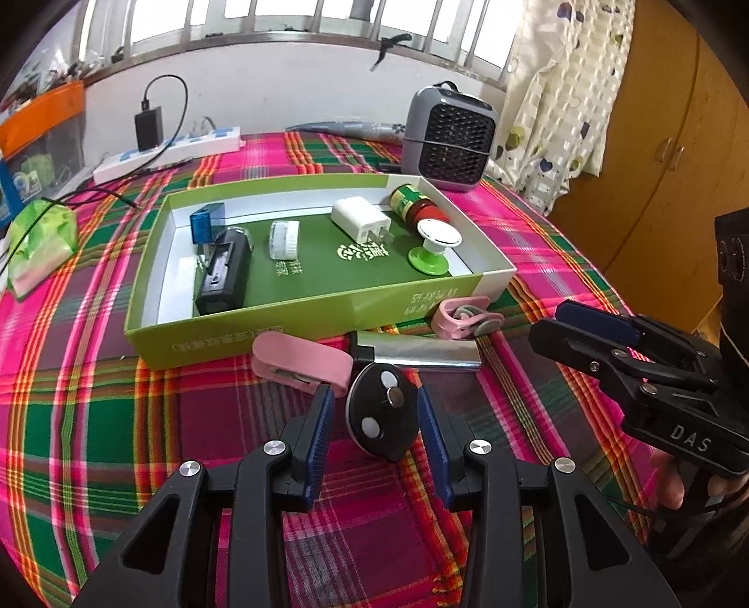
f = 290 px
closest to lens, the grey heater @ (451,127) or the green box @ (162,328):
the green box
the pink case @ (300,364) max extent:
5cm
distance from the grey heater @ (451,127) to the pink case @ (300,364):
31cm
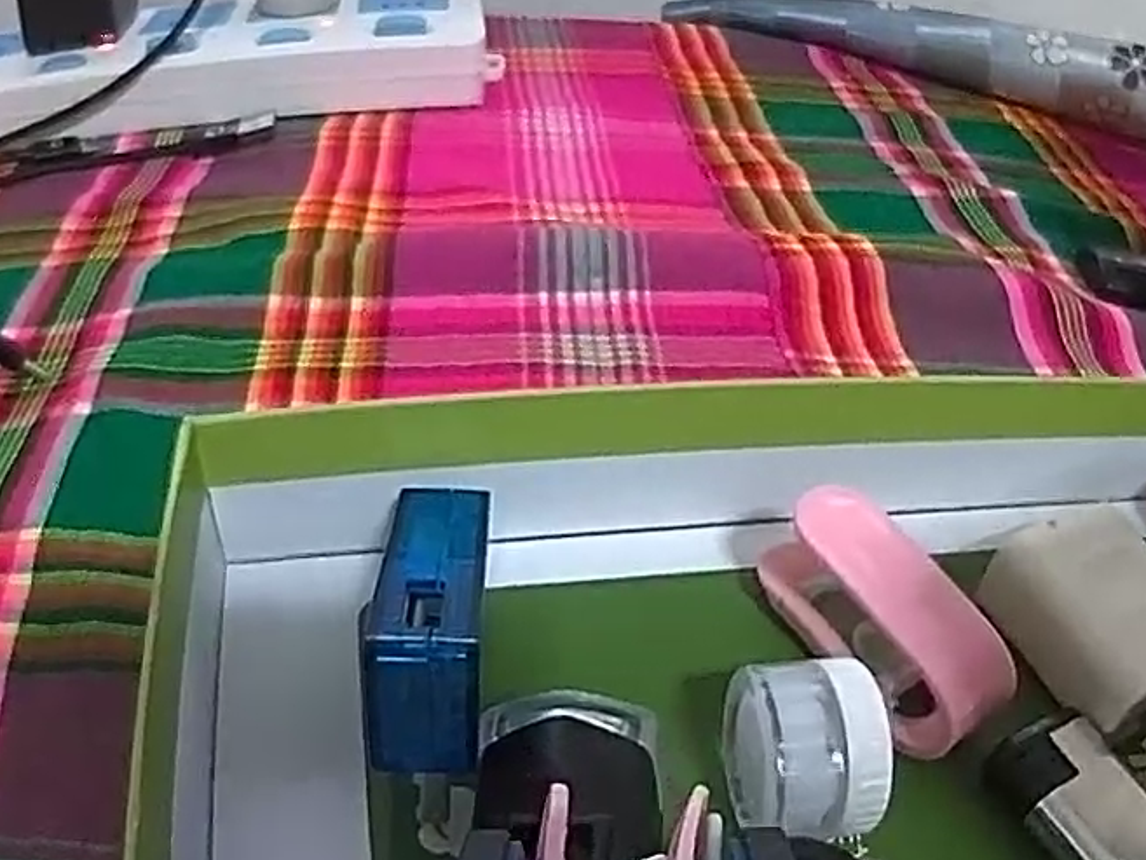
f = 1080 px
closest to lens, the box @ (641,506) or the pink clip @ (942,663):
the pink clip
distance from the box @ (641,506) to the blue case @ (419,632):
7cm
